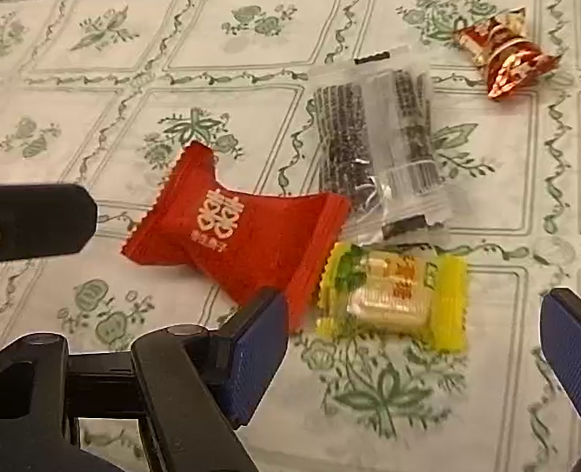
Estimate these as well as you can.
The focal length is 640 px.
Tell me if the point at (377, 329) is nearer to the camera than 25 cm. yes
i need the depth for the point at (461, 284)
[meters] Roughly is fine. 0.19 m, roughly.
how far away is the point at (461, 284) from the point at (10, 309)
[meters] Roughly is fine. My estimate is 0.17 m.
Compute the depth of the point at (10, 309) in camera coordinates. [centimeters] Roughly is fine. 24 cm.
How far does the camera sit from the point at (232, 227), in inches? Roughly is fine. Estimated at 8 in.
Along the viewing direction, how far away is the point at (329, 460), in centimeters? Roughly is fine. Around 17 cm.
